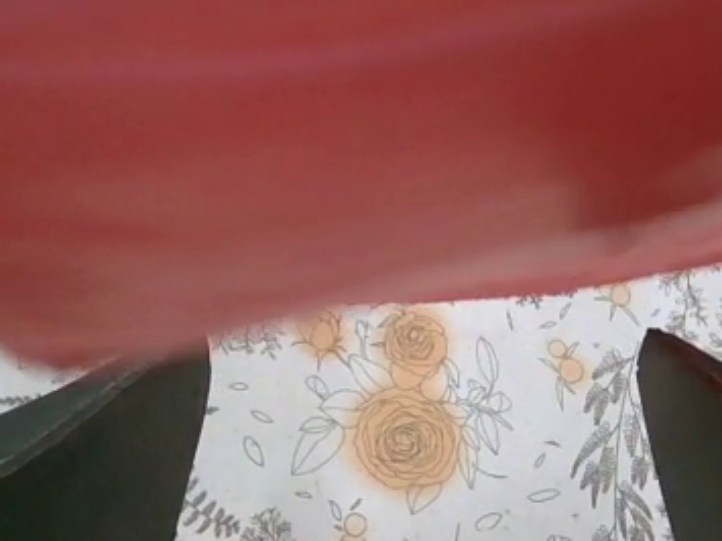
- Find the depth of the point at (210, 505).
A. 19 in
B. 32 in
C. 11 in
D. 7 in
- C. 11 in
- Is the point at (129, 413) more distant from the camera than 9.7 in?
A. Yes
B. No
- B. No
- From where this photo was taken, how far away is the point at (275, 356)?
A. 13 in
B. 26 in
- A. 13 in
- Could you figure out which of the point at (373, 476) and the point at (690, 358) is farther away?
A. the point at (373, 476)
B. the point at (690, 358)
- A. the point at (373, 476)
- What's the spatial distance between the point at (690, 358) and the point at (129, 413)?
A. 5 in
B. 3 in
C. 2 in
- B. 3 in
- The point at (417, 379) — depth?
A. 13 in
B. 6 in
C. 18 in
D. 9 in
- A. 13 in
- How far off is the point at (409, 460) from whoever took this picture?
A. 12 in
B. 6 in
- A. 12 in
